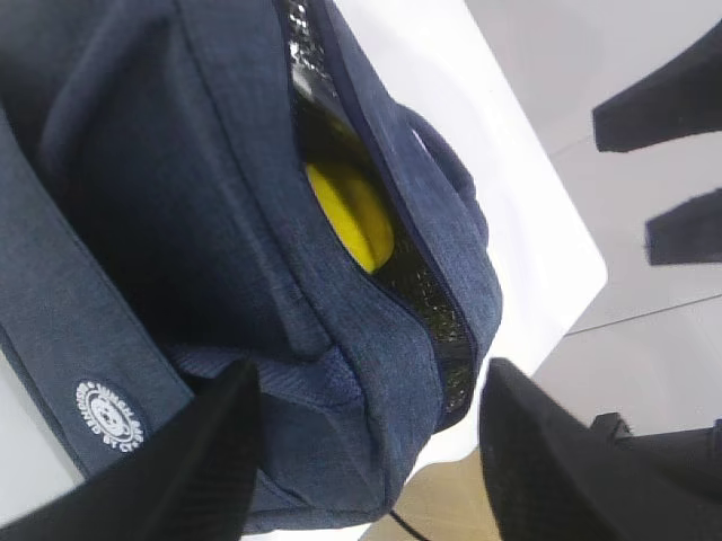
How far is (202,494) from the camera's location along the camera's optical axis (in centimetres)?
8.1

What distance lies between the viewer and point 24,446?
22.9 cm

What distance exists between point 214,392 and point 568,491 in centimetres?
6.0

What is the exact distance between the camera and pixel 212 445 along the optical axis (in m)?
0.09

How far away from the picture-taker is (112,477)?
0.07 metres

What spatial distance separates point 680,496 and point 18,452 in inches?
9.58

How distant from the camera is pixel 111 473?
76 mm

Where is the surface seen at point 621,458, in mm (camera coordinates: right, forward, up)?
(38, 81, -30)

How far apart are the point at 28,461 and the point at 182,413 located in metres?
0.18

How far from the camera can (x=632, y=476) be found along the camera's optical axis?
2.99 inches

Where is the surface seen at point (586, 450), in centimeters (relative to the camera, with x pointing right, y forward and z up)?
(3.3, 8.3, -2.9)

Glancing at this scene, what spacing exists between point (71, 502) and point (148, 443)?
1.6 cm

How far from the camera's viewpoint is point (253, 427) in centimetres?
10.9

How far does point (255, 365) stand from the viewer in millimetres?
113

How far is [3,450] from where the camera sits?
0.734ft

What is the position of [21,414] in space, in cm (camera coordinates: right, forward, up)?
(-14.0, 23.1, -6.7)
